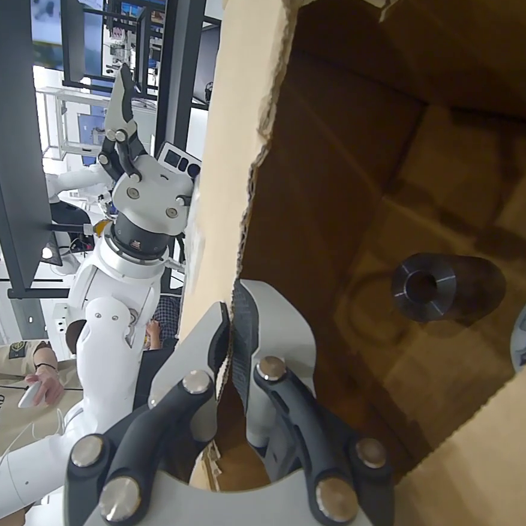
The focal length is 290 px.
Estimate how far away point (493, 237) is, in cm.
16.5
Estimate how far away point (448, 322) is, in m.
0.187
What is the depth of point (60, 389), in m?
0.876
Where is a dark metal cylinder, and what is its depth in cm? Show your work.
Location: (447, 288)
Edge pixels: (391, 285), (505, 292)
Size in the image = sqrt((505 - 391)**2 + (292 - 285)**2) = 114 px
Physical size ~ 6.3 cm
Distance = focal length * physical size / size in the image = 290 * 6.3 / 114 = 16.0 cm
